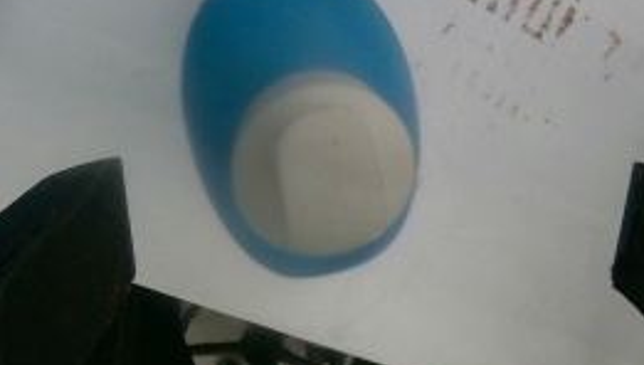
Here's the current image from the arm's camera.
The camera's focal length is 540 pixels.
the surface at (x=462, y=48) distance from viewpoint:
28.4cm.
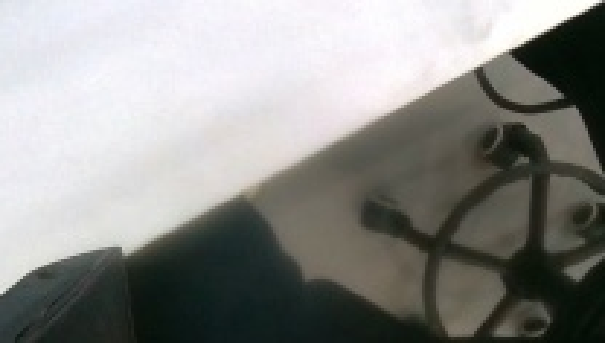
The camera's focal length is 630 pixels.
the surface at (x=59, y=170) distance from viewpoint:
18.8cm.
